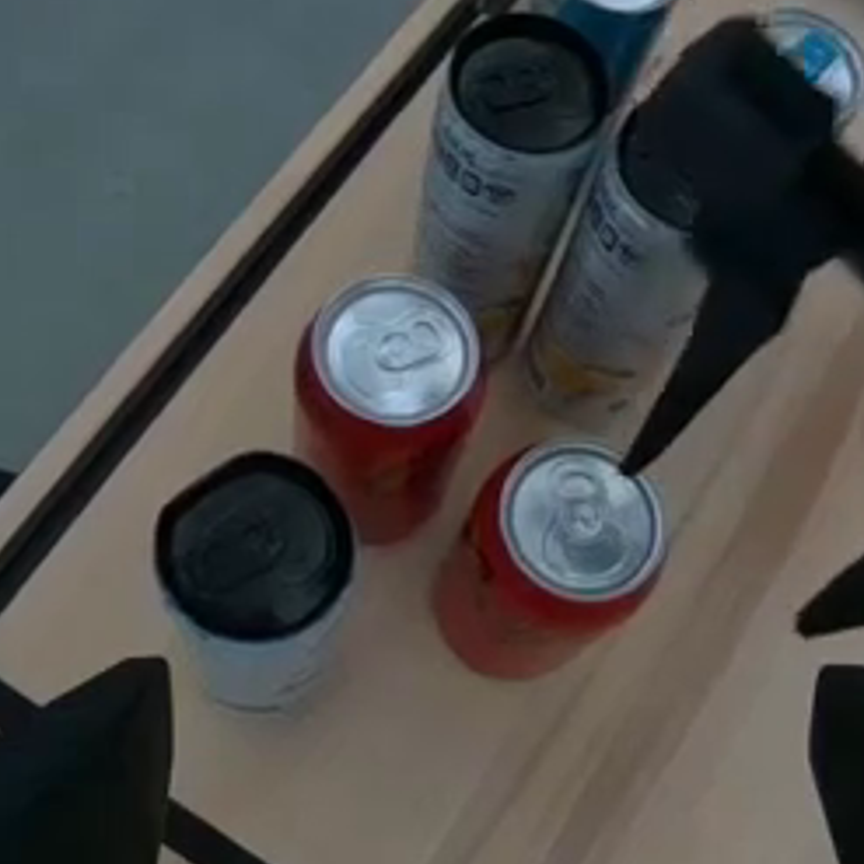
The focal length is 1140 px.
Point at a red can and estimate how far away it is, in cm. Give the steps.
Position in the image: (393, 355)
Endpoints: (294, 368), (464, 441)
Span in pixels = sqrt((464 - 294)^2 + (441 - 368)^2) = 185 px
Physical span ≈ 6.1 cm
Distance from the camera = focal length * physical span / span in pixels = 1140 * 6.1 / 185 = 37.6 cm
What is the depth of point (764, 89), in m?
0.230
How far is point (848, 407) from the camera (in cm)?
57.2
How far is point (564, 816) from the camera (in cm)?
49.6
